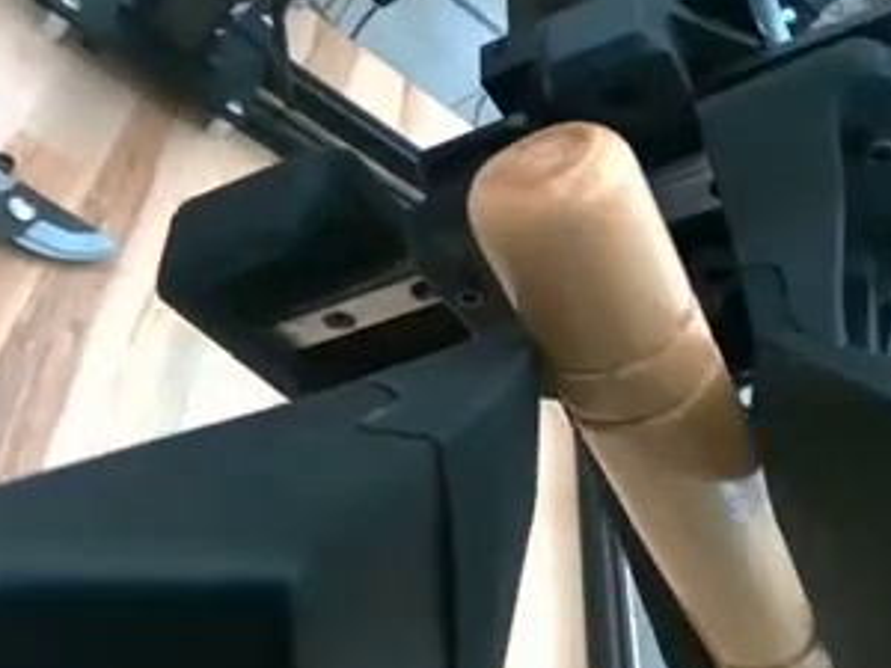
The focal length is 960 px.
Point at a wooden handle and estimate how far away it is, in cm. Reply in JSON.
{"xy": [568, 221], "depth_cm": 9.3}
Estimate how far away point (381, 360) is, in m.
0.196
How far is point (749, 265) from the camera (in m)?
0.136
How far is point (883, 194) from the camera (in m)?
0.158
